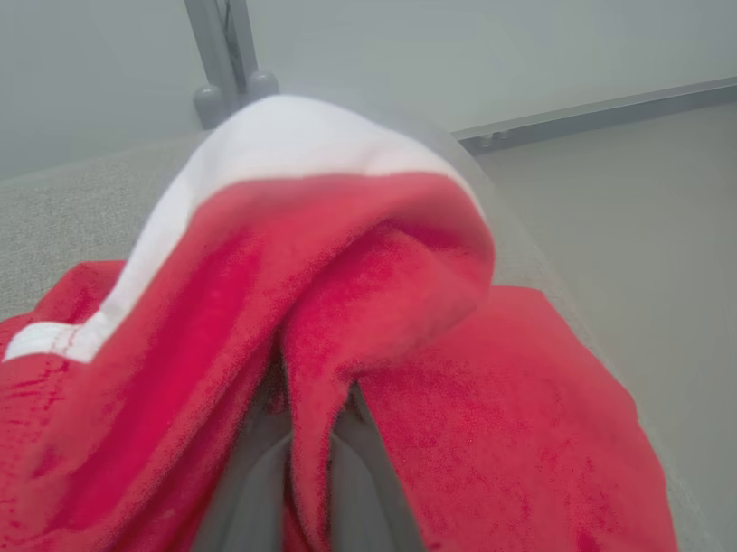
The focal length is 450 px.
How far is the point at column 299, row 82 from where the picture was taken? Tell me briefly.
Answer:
Looking through the camera, the point at column 299, row 82 is about 558 millimeters away.
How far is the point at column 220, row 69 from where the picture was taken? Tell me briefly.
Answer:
Looking through the camera, the point at column 220, row 69 is about 513 millimeters away.
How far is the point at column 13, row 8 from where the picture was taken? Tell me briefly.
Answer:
Looking through the camera, the point at column 13, row 8 is about 383 millimeters away.
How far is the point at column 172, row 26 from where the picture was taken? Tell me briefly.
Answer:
Looking through the camera, the point at column 172, row 26 is about 457 millimeters away.
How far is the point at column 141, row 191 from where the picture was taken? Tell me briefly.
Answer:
Looking through the camera, the point at column 141, row 191 is about 269 millimeters away.
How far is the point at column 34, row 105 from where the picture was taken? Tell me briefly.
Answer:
Looking through the camera, the point at column 34, row 105 is about 460 millimeters away.
